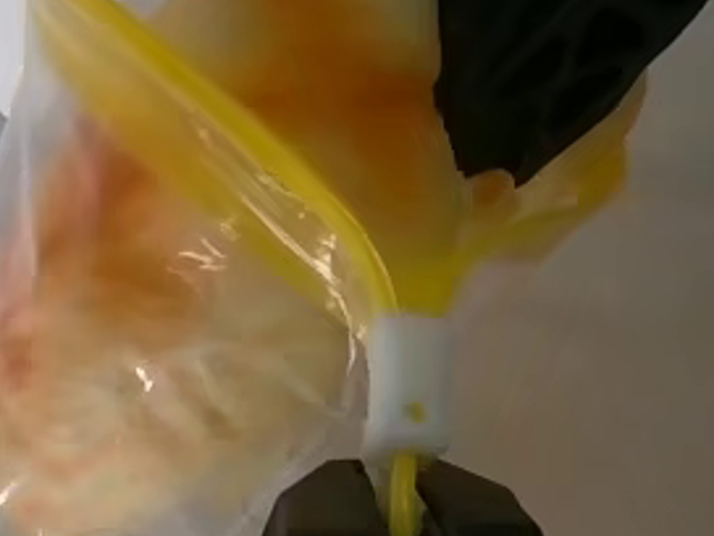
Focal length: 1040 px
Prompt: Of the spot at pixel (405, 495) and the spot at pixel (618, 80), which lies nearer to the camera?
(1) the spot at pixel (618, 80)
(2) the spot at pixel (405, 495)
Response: 2

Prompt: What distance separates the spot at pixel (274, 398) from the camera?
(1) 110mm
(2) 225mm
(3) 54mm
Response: 1

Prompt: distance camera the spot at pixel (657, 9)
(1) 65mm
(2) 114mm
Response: 2

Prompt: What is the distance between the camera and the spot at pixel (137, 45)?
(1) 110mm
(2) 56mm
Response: 1

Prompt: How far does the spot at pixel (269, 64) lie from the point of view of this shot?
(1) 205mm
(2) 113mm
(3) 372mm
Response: 2

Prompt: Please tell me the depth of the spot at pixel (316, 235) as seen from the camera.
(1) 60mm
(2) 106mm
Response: 2

